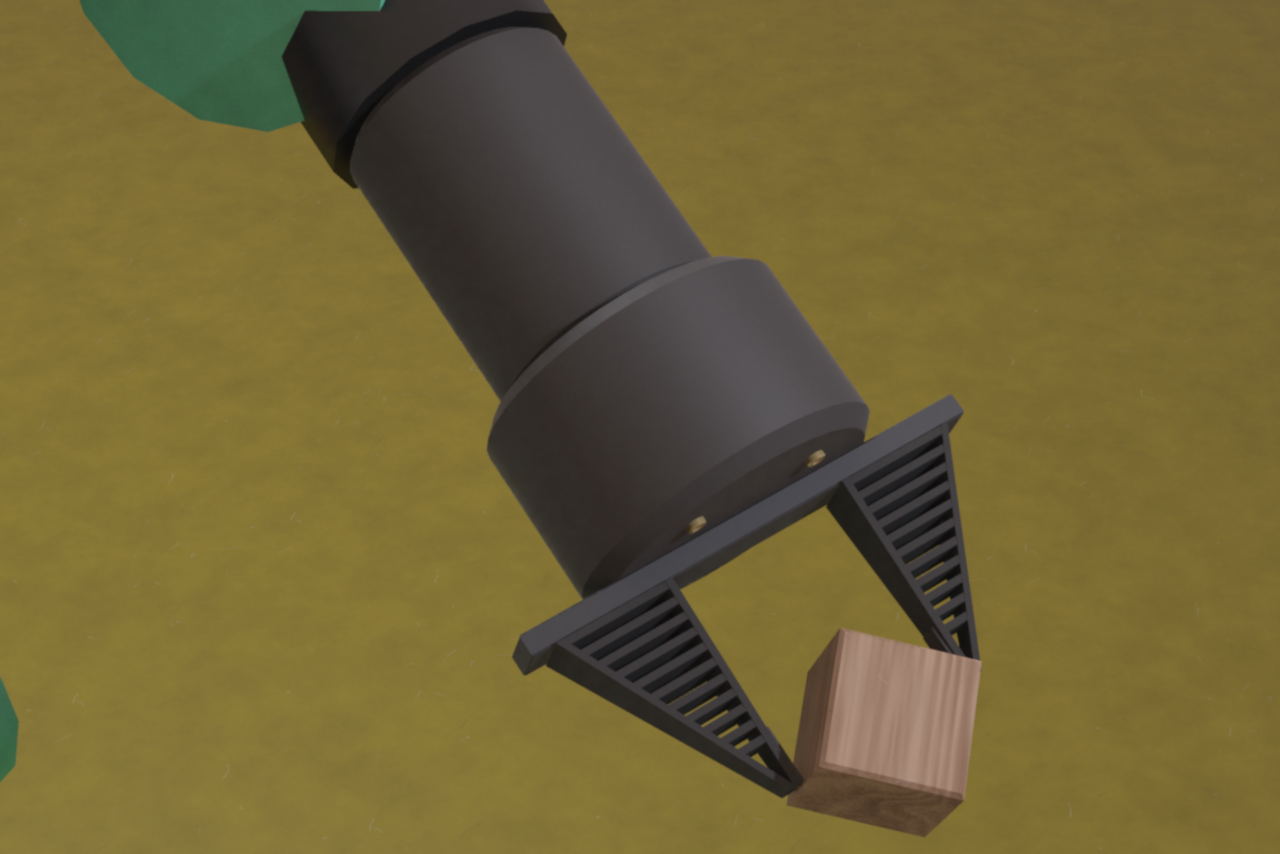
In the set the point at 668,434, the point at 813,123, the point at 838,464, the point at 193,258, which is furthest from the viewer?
the point at 813,123

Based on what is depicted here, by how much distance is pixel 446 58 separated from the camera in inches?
22.86

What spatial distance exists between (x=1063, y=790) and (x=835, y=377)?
188.2cm

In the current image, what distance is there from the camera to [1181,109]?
362.7 cm

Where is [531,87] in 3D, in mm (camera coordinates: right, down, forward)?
(-26, -81, 581)

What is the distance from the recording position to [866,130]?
356.0 centimetres

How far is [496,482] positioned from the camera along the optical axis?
2803 millimetres

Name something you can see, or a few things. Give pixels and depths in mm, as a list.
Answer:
- cube [885,733]: 543 mm

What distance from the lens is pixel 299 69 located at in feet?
1.96

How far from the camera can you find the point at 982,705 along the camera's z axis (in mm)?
2480

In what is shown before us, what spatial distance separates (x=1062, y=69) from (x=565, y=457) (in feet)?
10.83

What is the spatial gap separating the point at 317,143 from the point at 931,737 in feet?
0.69

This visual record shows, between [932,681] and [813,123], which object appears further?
[813,123]

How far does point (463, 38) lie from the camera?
0.58 meters

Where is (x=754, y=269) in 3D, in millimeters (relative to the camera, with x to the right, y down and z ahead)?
(27, -37, 571)

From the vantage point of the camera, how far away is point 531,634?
1.801ft

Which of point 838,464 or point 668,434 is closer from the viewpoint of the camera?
point 668,434

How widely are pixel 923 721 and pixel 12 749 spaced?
334 millimetres
